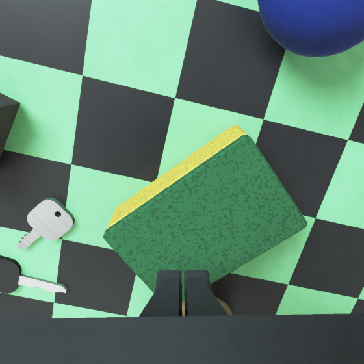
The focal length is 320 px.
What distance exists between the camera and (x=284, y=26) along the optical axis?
0.422 feet

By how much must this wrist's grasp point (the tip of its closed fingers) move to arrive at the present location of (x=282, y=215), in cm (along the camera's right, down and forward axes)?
(5.0, -2.3, 3.5)

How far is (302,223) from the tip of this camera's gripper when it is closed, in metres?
0.074

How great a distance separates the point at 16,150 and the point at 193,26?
0.122m

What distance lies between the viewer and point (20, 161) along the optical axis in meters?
0.188

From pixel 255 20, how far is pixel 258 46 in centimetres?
1.3

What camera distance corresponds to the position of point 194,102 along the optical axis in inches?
6.97

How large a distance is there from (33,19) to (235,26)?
104mm

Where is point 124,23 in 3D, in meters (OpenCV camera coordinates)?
(-0.030, -0.082, 0.164)

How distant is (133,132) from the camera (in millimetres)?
182

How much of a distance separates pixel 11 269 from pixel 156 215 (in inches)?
4.69

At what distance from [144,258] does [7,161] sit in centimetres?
10.1

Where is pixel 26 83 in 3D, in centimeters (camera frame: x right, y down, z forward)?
(-8.5, -5.4, 17.3)

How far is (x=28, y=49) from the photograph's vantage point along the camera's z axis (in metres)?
0.168

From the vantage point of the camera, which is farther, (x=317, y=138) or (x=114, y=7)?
(x=317, y=138)

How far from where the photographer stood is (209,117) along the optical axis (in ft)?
0.590

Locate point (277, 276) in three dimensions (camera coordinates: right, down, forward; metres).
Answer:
(0.065, 0.065, 0.215)

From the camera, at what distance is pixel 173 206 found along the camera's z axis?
0.158 m

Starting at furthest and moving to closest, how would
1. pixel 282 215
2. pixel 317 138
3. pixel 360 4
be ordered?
pixel 317 138 → pixel 282 215 → pixel 360 4

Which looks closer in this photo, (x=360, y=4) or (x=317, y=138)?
(x=360, y=4)

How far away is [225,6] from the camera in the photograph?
0.529 ft

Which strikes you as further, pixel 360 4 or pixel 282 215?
pixel 282 215

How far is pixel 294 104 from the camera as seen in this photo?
0.178 m

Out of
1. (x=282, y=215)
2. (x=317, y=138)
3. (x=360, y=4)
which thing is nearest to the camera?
(x=360, y=4)

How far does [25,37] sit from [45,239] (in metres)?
0.120

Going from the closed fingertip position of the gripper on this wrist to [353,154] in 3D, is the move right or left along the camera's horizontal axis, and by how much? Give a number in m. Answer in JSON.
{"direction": "right", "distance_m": 0.101}
